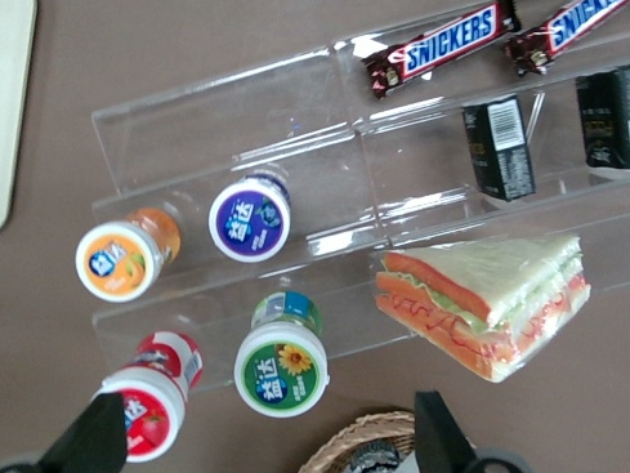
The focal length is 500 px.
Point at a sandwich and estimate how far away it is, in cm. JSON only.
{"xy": [487, 302], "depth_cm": 26.0}
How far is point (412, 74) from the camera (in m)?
0.440
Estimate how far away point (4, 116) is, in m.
0.491
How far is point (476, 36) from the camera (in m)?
0.430
